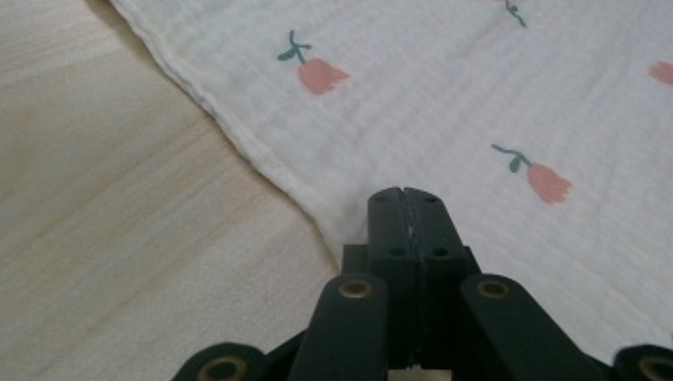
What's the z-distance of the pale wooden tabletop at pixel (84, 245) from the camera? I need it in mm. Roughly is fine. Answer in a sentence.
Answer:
Its depth is about 102 millimeters.
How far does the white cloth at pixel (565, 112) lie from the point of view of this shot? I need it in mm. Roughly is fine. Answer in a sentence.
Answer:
The white cloth at pixel (565, 112) sits about 157 millimeters away.
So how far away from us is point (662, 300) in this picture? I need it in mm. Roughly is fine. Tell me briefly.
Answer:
About 120 millimeters from the camera.
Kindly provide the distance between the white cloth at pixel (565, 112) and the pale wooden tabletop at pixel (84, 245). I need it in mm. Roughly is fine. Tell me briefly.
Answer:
Approximately 167 millimeters.
